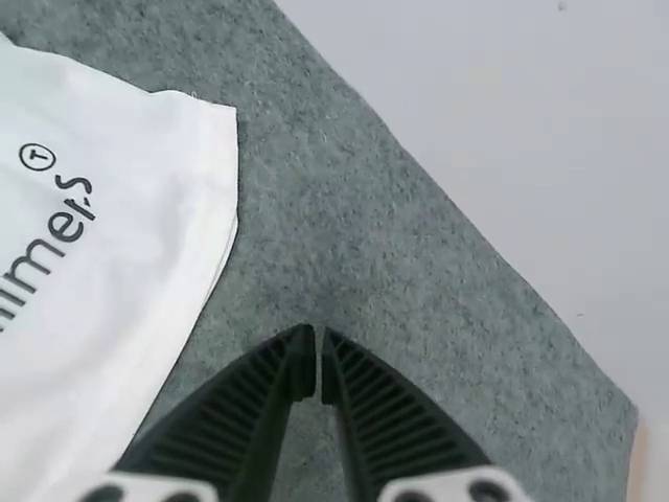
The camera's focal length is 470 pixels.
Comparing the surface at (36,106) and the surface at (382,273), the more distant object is the surface at (382,273).
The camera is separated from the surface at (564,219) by 31.7 centimeters.
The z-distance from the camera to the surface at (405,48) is 27.4 centimeters.
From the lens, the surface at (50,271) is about 18.8 centimeters away.
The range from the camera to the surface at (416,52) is 27.3 centimeters.
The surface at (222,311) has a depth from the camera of 22.7 centimeters.
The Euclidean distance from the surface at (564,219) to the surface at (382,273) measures 13.2 centimeters.
